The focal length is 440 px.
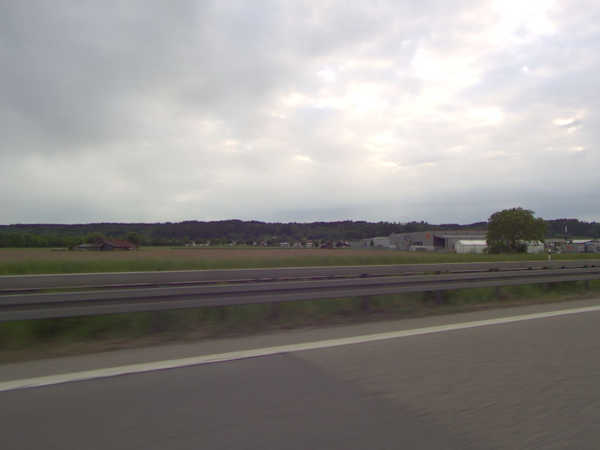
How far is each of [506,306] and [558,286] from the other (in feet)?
10.5

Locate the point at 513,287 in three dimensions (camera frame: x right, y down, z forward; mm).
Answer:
(5633, 1594, 11580)

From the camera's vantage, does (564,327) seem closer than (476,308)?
Yes

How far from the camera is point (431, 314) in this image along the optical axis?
331 inches

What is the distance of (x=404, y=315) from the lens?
27.1 feet

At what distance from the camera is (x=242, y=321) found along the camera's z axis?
7118 mm

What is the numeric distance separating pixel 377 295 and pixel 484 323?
191 cm

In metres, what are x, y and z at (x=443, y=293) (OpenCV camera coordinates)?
(3.22, 1.49, 9.89)

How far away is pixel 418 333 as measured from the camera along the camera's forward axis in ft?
22.5

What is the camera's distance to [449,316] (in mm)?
8288

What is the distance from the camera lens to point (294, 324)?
284 inches

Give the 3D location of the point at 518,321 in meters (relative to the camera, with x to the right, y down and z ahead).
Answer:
(3.91, 1.67, 7.86)

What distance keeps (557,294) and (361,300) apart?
5721 mm

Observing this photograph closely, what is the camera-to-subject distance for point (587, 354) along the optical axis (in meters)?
5.72

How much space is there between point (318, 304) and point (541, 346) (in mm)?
3966

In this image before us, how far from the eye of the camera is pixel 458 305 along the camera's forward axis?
9.40m

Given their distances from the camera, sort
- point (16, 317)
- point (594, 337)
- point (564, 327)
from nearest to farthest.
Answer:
1. point (16, 317)
2. point (594, 337)
3. point (564, 327)

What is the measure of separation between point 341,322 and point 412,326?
1.17 meters

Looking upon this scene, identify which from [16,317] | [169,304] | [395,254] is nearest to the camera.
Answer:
[16,317]

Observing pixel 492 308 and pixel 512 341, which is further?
pixel 492 308

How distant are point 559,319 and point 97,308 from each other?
26.1 ft

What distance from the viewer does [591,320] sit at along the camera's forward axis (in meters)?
8.06

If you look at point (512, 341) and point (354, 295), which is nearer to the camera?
point (512, 341)
